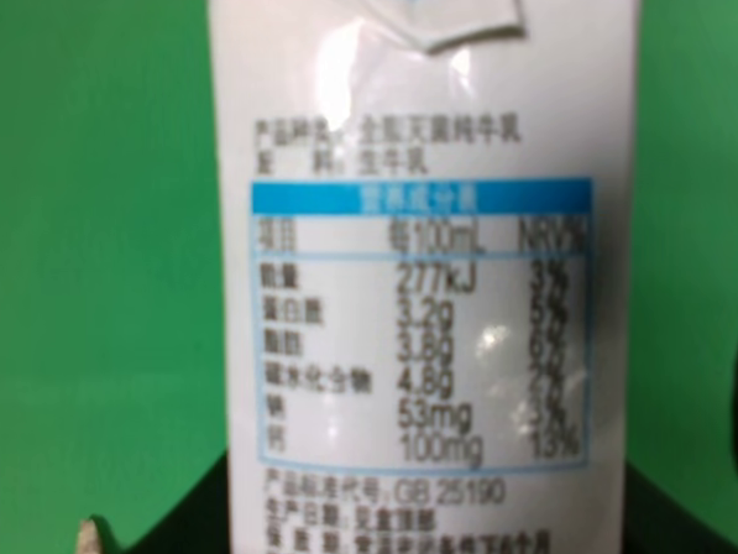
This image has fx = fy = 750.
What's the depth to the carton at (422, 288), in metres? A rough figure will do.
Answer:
0.07 m
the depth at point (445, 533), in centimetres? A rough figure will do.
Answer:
7 cm
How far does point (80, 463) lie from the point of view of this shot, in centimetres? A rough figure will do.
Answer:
33 cm
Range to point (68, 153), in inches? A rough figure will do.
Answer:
14 in
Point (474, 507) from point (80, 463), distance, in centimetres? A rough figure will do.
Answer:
29 cm
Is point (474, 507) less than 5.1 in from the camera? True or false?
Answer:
true
